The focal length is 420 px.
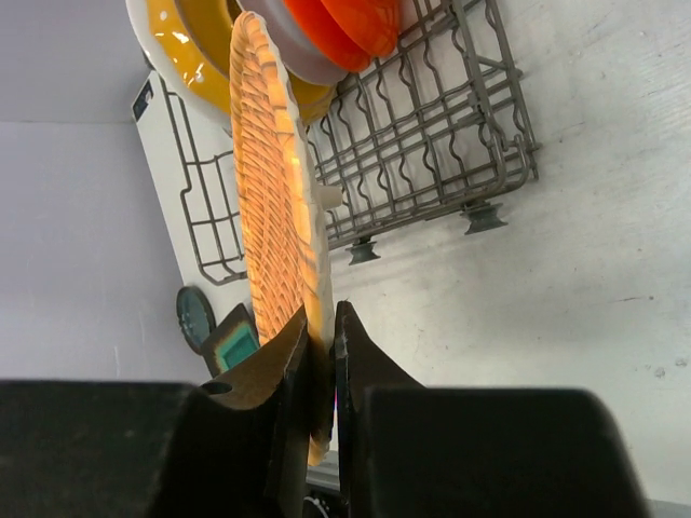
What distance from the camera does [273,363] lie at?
89 millimetres

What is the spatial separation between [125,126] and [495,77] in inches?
32.44

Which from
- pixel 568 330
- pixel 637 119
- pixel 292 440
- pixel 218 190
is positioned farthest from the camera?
pixel 218 190

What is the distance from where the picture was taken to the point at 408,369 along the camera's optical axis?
18.63 inches

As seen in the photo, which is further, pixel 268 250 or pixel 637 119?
pixel 637 119

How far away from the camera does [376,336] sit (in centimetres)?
49.8

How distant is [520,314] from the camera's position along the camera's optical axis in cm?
36.8

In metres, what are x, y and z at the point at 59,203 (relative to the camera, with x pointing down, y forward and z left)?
(-0.116, 0.783, 0.535)

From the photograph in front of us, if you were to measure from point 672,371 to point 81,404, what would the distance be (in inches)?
14.60

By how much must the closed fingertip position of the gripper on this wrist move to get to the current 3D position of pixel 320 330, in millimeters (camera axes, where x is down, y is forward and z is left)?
(1, -38, 0)

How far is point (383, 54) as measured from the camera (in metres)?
0.354

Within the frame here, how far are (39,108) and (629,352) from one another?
950mm

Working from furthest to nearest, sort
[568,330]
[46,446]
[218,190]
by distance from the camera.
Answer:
1. [218,190]
2. [568,330]
3. [46,446]

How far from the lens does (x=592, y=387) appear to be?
337 mm

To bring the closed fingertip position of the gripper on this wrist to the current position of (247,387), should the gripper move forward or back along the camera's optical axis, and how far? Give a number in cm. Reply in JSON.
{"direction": "back", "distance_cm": 7.5}

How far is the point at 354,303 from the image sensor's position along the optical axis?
1.686ft

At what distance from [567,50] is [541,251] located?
0.151 m

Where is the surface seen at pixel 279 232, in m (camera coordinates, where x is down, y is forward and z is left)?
(-0.016, 0.204, 0.032)

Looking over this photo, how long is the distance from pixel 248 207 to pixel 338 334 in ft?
0.501

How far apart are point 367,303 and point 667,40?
0.348 metres

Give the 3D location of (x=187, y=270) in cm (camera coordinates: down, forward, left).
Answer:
(1.0, 82.8, 31.1)

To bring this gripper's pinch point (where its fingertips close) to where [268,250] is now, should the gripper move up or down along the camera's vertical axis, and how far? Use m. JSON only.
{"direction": "up", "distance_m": 0.024}

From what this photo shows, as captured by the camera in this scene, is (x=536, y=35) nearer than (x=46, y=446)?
No

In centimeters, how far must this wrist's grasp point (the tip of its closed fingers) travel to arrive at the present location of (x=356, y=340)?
4.6

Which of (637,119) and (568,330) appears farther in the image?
(568,330)

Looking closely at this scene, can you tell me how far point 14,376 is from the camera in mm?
687

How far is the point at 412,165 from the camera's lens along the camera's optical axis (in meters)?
0.412
